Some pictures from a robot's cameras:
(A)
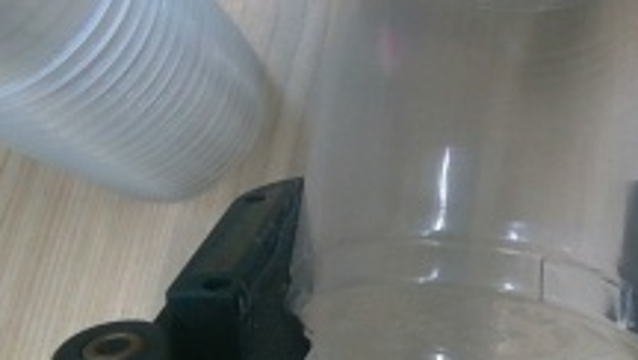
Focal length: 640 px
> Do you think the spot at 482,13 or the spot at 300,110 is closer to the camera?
spot at 482,13
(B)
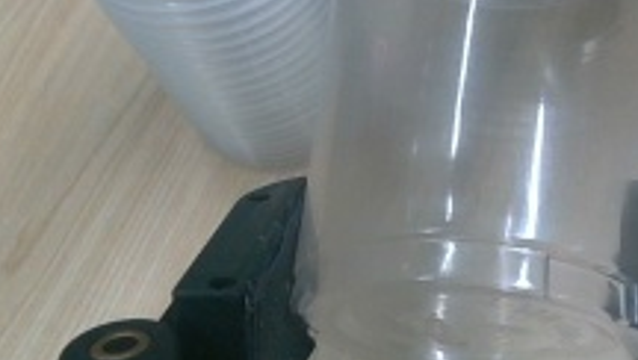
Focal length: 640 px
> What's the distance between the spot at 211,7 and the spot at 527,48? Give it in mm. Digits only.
102
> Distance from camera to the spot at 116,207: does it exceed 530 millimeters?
no
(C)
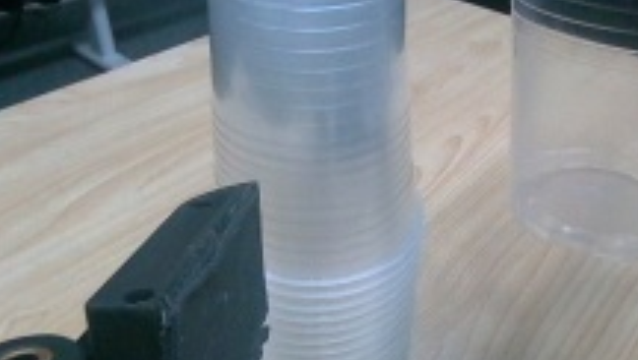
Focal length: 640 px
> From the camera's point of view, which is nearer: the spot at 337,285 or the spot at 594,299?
spot at 337,285
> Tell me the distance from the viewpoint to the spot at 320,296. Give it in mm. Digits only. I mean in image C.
192
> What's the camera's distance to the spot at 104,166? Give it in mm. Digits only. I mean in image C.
408
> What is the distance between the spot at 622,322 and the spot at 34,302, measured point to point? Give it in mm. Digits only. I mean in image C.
276
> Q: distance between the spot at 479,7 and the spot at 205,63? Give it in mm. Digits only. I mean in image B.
113
